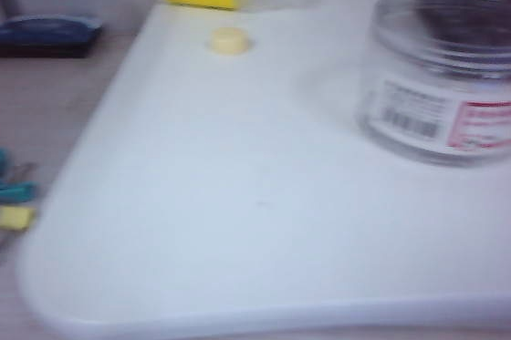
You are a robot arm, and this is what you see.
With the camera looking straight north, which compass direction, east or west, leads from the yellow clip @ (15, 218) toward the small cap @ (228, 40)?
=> east
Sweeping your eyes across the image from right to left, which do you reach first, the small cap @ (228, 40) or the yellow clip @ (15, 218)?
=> the small cap
